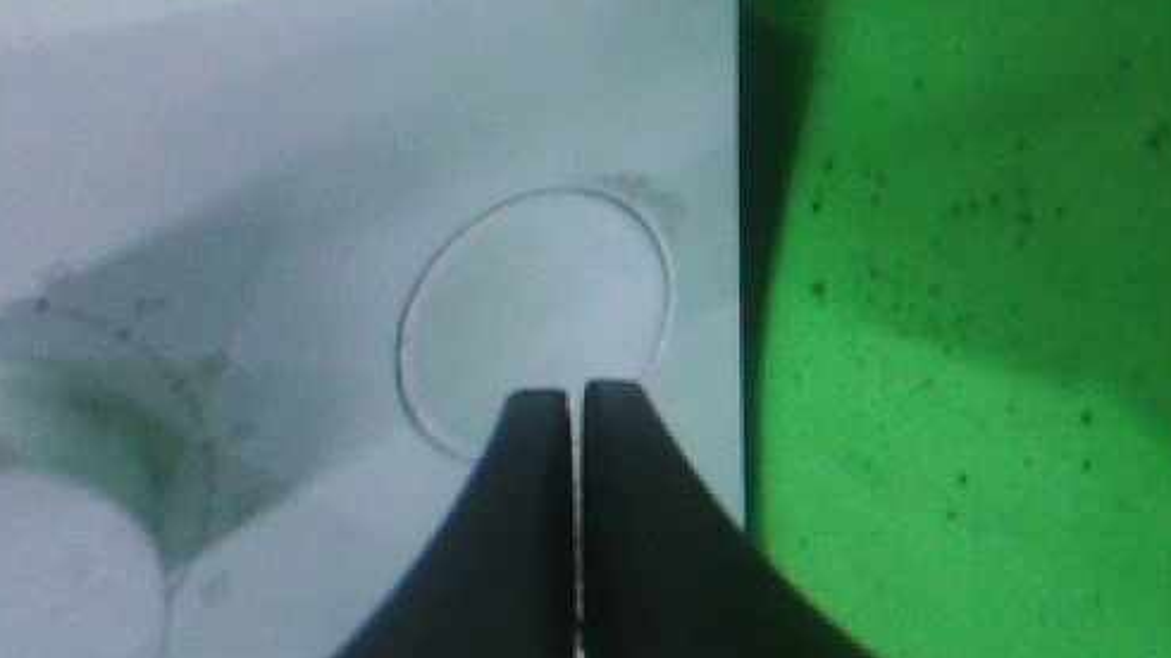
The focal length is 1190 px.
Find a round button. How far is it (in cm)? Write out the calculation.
Location: (533, 280)
Endpoints: (399, 374), (663, 246)
Size in the image = sqrt((663 - 399)**2 + (374 - 246)**2) = 293 px
Actual size ~ 3.5 cm
Depth = focal length * actual size / size in the image = 1190 * 3.5 / 293 = 14.2 cm
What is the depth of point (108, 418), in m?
0.120
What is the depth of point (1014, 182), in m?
0.123
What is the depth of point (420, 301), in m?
0.135
